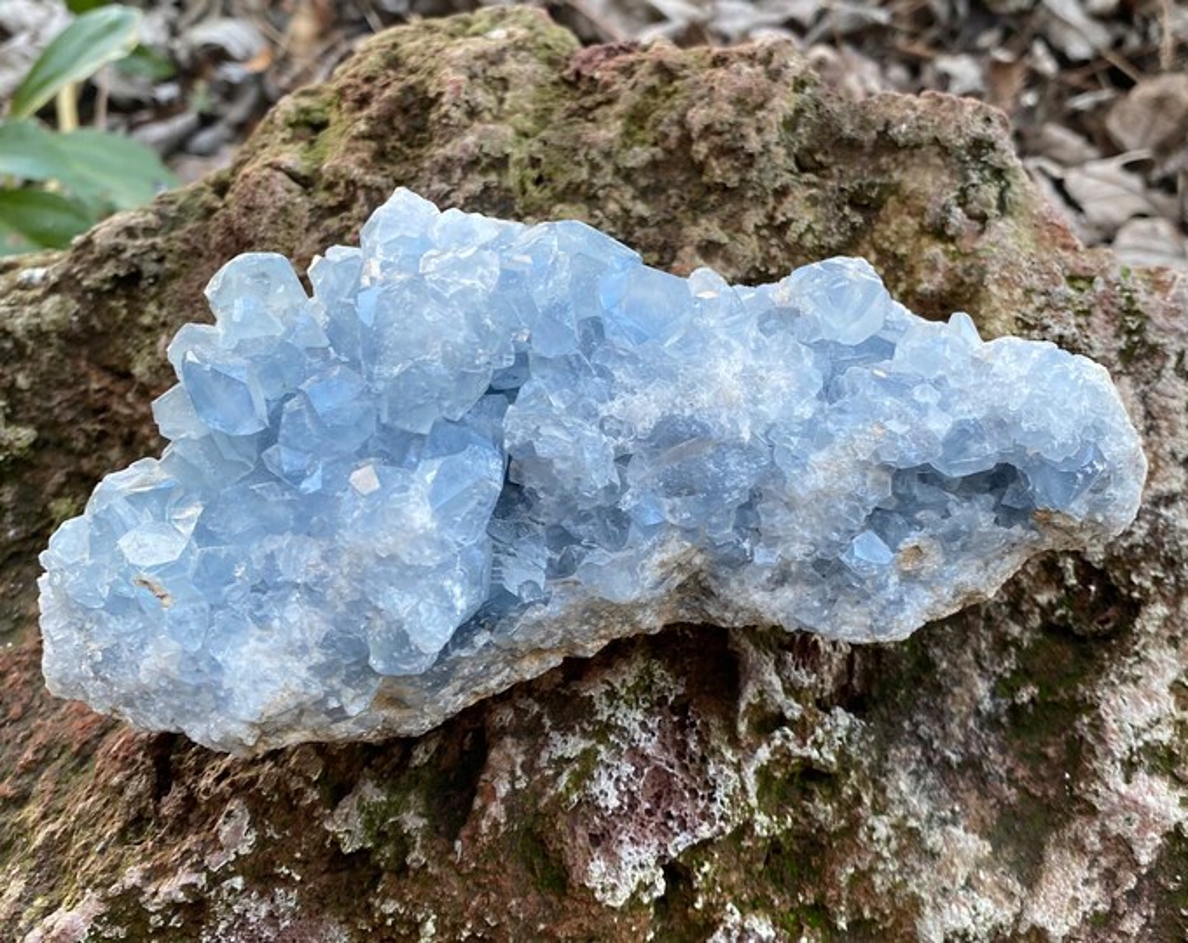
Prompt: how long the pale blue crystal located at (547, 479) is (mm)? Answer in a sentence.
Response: The estimated length of the pale blue crystal located at (547, 479) is 175 mm.

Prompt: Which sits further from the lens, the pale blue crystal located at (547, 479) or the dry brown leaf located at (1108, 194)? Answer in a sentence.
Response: Out of the dry brown leaf located at (1108, 194) and the pale blue crystal located at (547, 479), the one further from the camera is the dry brown leaf.

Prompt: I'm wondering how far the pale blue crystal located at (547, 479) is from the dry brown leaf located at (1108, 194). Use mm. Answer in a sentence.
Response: The Euclidean distance from the dry brown leaf located at (1108, 194) to the pale blue crystal located at (547, 479) measures 247 mm.

